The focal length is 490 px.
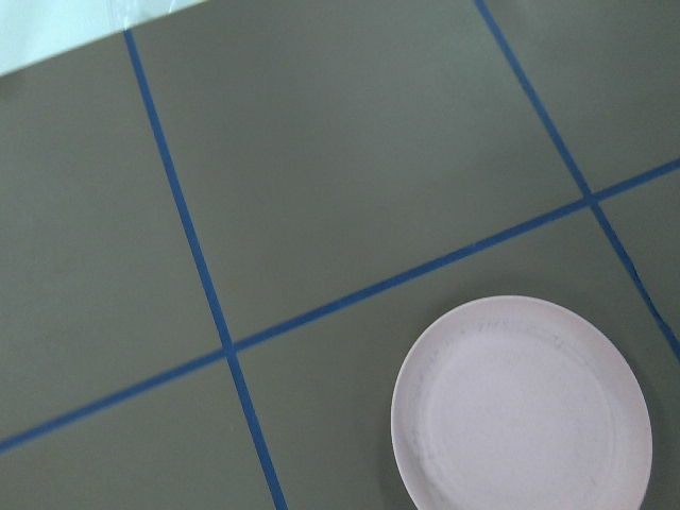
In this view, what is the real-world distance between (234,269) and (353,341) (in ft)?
0.465

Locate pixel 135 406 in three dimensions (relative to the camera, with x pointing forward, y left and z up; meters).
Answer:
(0.475, 0.197, -0.143)

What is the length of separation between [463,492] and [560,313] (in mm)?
185

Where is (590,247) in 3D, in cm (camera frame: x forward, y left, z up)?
(50.3, -25.4, 1.1)

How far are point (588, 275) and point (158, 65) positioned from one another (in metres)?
0.523

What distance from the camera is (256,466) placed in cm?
45.9

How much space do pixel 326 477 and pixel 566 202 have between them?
0.365m

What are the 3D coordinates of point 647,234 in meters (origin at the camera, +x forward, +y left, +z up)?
(0.505, -0.314, 0.024)

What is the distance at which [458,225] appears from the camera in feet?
1.681

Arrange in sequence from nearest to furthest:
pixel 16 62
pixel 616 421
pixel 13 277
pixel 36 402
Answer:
1. pixel 616 421
2. pixel 36 402
3. pixel 13 277
4. pixel 16 62

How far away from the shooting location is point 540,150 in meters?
0.530

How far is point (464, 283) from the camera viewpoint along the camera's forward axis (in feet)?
1.637

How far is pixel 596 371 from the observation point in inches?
18.11

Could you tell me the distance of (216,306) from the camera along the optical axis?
0.497 meters

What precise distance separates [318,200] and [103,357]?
26.6 cm

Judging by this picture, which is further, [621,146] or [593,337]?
[621,146]

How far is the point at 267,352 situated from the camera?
48.5 cm

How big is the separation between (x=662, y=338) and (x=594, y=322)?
0.066m

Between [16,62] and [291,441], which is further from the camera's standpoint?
[16,62]

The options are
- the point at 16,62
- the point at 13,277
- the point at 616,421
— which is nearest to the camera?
the point at 616,421

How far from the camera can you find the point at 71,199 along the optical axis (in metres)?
0.531

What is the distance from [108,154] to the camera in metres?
0.543

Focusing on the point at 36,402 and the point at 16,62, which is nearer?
the point at 36,402
